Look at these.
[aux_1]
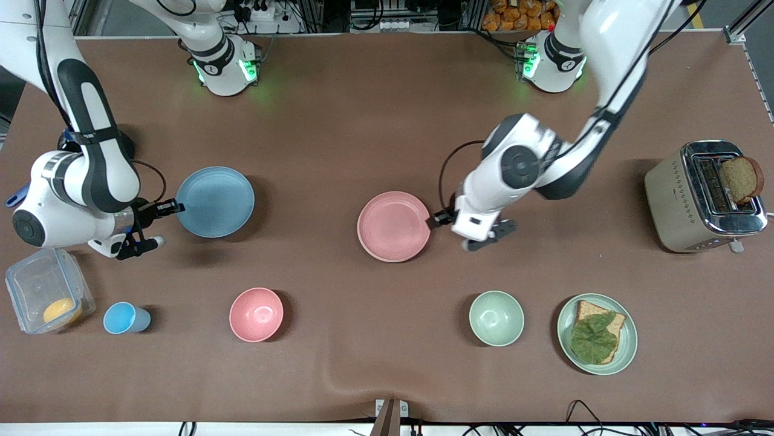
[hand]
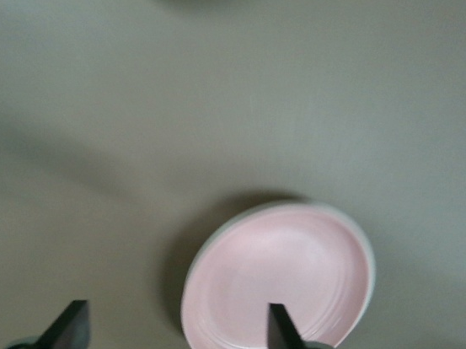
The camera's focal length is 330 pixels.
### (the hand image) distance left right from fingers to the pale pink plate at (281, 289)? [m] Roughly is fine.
0.09 meters to the right

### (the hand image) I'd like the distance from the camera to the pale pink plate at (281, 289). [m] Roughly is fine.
0.33 meters

